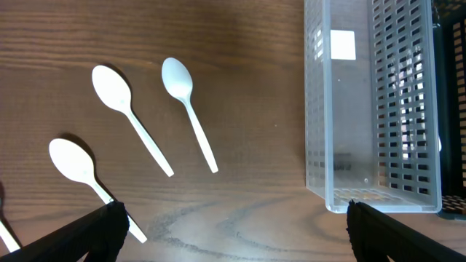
With the gripper as reference, the white plastic spoon at pixel [111, 86] sits to the left.
Along the gripper's pointing direction, the white plastic spoon at pixel [111, 86] lies ahead of the fingertips by 22.7 cm.
